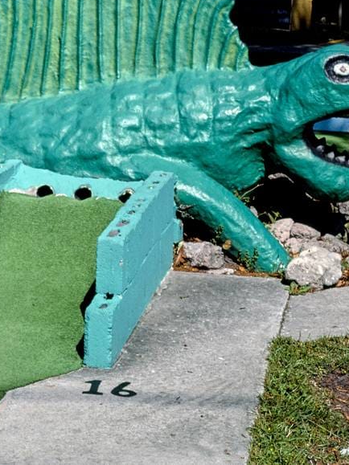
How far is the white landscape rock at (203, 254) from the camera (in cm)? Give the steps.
Opposite edges: (182, 255), (224, 255)
Real span ≈ 24.0 cm
Span in pixels = 224 - 182 = 42 px
Focal length ≈ 1110 px
Depth = focal length * real span / span in pixels = 1110 * 24.0 / 42 = 634.3 cm
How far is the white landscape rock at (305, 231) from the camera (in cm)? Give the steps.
Opposite edges: (290, 229), (321, 234)
Real span ≈ 18.8 cm
Span in pixels = sqrt((321 - 290)^2 + (234 - 229)^2) = 31 px
Depth = focal length * real span / span in pixels = 1110 * 18.8 / 31 = 673.2 cm
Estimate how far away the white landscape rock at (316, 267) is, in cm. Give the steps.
Opposite edges: (284, 271), (342, 271)
Real span ≈ 31.9 cm
Span in pixels = 342 - 284 = 58 px
Depth = focal length * real span / span in pixels = 1110 * 31.9 / 58 = 610.5 cm
